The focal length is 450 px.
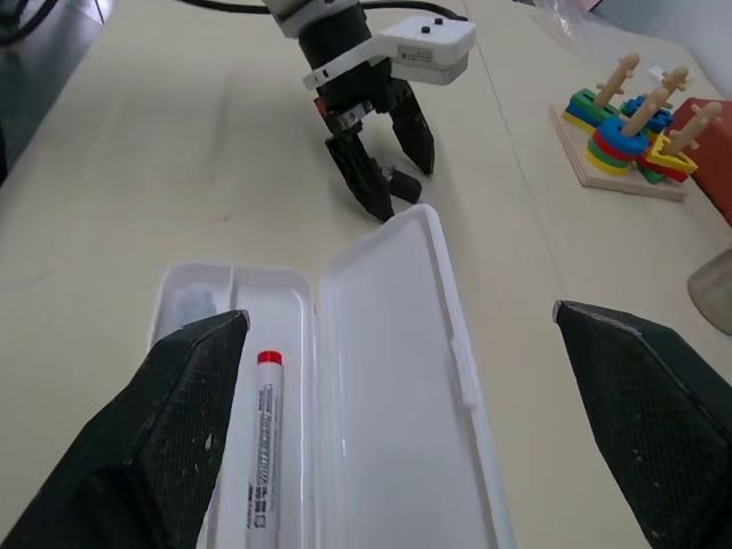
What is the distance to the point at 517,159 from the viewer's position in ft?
1.436

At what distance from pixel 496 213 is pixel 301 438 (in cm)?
25.1

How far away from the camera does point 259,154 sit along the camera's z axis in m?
0.344

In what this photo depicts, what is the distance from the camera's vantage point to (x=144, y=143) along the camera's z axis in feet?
1.056

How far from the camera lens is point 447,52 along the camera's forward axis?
0.864 feet

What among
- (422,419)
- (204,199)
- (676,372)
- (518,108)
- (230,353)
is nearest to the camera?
(676,372)

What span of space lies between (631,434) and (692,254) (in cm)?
44.4

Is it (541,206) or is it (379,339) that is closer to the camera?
(379,339)

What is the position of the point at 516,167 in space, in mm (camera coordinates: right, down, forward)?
(148, -104, 429)

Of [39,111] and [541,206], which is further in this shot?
[541,206]

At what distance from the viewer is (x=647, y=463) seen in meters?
0.071

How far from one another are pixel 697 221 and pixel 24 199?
1.905 feet

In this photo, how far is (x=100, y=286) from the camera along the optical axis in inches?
9.74

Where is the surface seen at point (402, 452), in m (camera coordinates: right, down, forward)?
(0.017, 0.071, 0.182)

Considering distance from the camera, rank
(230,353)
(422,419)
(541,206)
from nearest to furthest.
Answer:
1. (230,353)
2. (422,419)
3. (541,206)

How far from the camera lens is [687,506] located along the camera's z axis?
63mm

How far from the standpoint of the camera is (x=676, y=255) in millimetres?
417

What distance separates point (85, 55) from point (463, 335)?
38.6 centimetres

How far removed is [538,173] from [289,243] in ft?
0.876

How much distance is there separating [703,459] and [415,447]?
12.7cm

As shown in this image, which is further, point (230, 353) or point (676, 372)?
point (230, 353)

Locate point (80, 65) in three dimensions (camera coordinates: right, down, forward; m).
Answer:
(-0.225, -0.170, 0.356)

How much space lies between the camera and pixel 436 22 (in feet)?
0.926
